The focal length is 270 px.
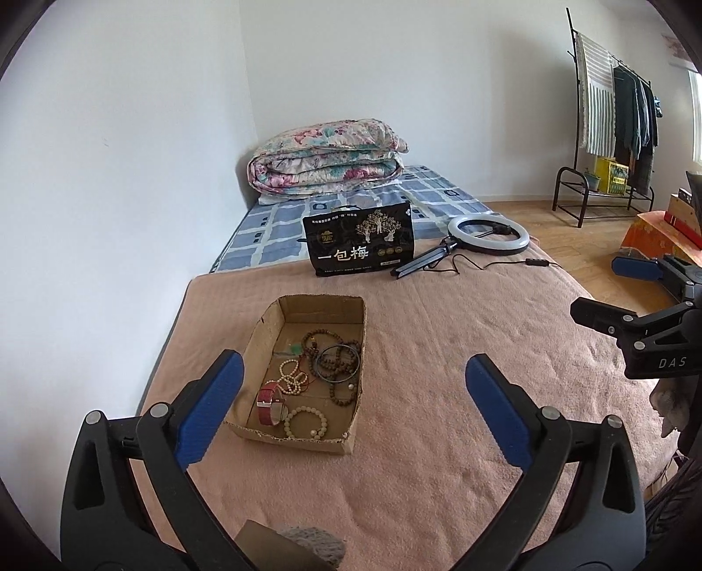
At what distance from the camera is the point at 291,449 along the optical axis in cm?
30.1

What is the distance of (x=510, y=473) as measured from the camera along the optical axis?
227mm

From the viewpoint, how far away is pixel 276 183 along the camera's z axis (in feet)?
3.709

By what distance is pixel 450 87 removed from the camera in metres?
1.367

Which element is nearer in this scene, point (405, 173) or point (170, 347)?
point (170, 347)

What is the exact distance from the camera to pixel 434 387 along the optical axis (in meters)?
0.361

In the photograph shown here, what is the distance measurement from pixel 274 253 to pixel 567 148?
242.1 cm

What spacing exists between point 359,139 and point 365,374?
3.301ft

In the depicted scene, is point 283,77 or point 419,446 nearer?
point 419,446

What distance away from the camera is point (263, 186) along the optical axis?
1.122 metres

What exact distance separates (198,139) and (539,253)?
1.108 metres

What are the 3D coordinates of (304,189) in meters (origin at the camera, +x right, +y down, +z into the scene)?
(-0.218, -0.398, 1.182)

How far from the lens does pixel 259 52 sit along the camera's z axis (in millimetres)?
1135

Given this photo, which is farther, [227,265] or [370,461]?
[227,265]

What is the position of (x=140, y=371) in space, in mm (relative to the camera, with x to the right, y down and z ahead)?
(-413, 184, 384)

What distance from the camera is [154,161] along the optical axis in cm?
48.8

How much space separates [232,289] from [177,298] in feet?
0.494

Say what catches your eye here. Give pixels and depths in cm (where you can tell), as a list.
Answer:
- ring light [487,235]
- folded floral quilt [327,154]: 112.5 cm
- clothes rack [614,132]
- open cardboard box [263,327]: 43.8 cm
- dark bangle [338,363]
- black snack bag [361,246]: 59.6 cm
